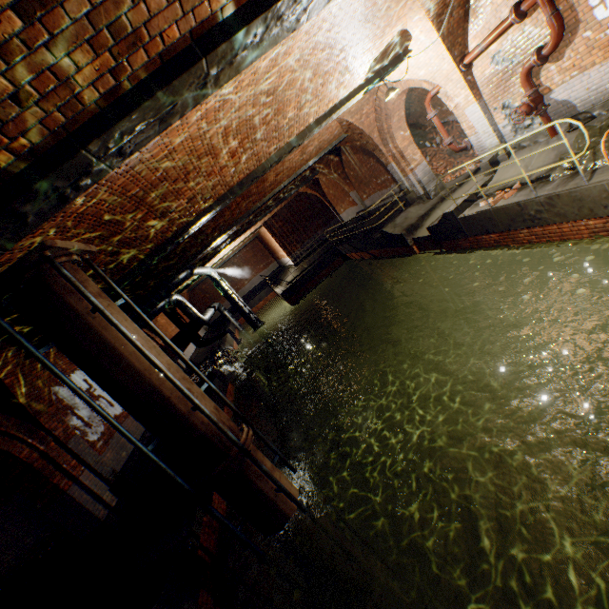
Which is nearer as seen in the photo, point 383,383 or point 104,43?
point 104,43

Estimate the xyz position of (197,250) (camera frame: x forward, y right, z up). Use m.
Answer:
(12.01, -4.22, 2.12)

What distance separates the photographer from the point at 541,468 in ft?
24.1

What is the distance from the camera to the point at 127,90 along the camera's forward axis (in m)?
2.46

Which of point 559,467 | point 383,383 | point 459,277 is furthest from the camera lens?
point 383,383

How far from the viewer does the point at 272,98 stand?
552cm

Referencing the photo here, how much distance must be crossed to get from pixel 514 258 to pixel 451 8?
6.20m

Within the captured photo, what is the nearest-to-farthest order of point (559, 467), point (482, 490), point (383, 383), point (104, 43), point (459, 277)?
point (104, 43)
point (559, 467)
point (482, 490)
point (459, 277)
point (383, 383)

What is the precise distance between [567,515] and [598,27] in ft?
31.8

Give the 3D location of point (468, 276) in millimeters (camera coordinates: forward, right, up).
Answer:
(10664, 5749, 983)

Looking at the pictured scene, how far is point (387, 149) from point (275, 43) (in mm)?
11286

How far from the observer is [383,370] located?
48.8ft

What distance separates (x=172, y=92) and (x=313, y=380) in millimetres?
17823

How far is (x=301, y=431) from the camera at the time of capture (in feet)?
47.8

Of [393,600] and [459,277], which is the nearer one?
[393,600]

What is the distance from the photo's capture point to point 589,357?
7.94m

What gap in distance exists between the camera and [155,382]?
483cm

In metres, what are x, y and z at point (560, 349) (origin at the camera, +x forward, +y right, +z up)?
(8.66, 7.29, -1.28)

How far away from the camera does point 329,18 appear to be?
4344mm

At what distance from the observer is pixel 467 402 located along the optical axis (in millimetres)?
10117

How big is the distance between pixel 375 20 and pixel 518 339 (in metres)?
9.63

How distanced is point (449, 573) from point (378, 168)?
14.9 m
